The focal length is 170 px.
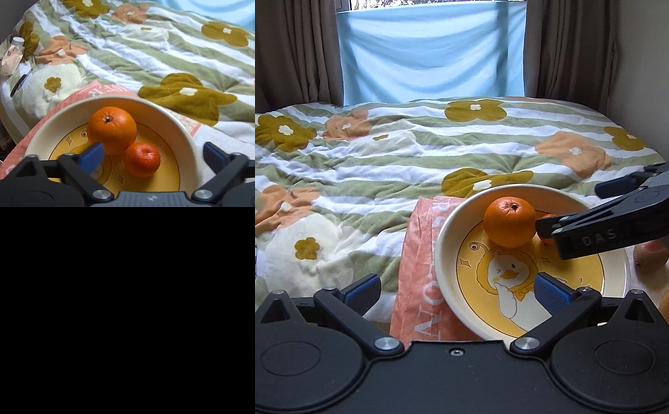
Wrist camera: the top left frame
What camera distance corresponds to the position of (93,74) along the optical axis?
64.0 cm

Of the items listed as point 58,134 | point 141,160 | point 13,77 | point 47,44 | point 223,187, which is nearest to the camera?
point 223,187

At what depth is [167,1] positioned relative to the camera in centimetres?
123.8

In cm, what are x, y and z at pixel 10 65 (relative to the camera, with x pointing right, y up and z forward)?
(-56.4, 17.6, 66.7)

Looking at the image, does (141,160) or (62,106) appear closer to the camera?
(141,160)

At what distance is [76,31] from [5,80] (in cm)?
45.1

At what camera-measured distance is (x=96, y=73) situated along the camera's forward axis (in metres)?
0.643

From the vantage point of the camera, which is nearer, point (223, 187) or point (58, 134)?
point (223, 187)

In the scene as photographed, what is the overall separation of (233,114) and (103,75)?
0.459 metres

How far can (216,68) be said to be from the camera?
580mm

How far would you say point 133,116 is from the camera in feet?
0.729

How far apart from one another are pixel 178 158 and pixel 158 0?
1.452m

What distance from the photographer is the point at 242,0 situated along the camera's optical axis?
2.910ft

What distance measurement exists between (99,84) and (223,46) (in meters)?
0.640

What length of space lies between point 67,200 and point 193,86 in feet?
1.733

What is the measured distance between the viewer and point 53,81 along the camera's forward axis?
590 mm

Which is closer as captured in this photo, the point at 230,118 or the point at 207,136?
the point at 207,136

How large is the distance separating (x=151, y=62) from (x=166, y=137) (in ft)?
1.611

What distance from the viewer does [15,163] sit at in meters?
0.197

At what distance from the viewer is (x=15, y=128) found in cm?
58.9

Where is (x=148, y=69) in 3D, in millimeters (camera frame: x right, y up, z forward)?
(75, 126, 625)

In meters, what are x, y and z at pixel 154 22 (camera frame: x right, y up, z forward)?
(0.133, 0.435, 0.851)

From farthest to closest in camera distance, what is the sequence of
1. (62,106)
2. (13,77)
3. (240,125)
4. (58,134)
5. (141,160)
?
(13,77) > (240,125) > (62,106) > (58,134) > (141,160)
